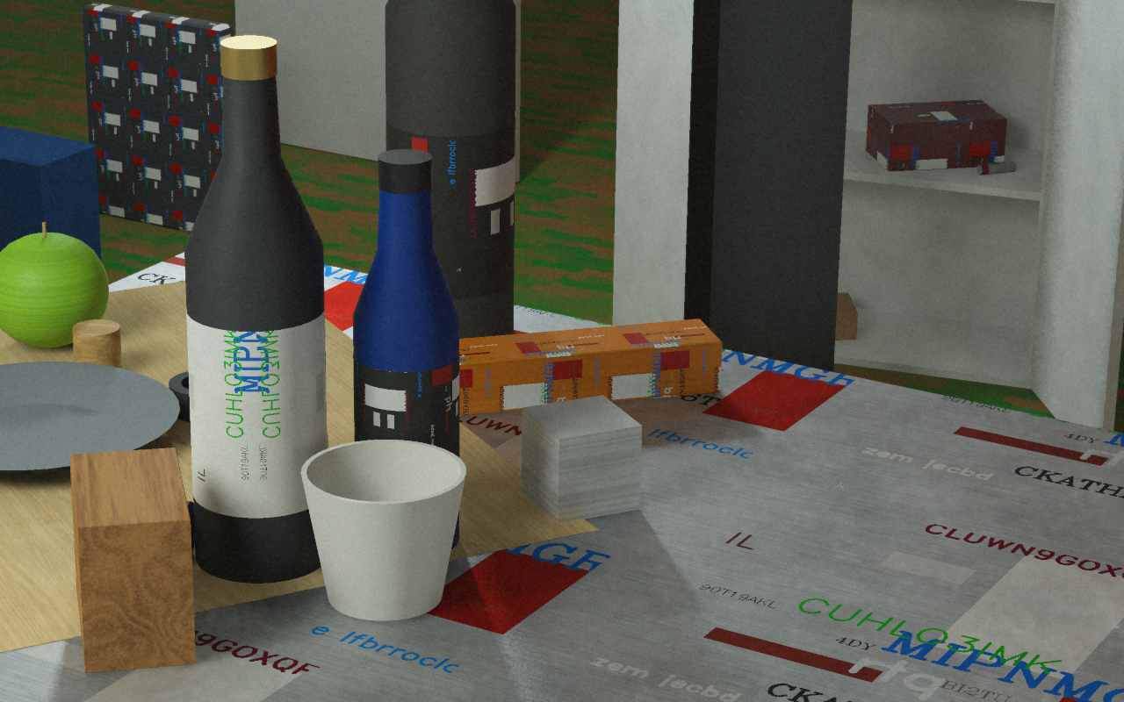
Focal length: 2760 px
Between the spot at pixel (282, 431) and the cylinder located at (97, 342), the more distant from the lens is the cylinder located at (97, 342).
Between the cup located at (384, 538) and the spot at pixel (33, 334), the more distant from the lens is the spot at pixel (33, 334).
The camera is separated from the bottle located at (254, 340) by 1.50 m.
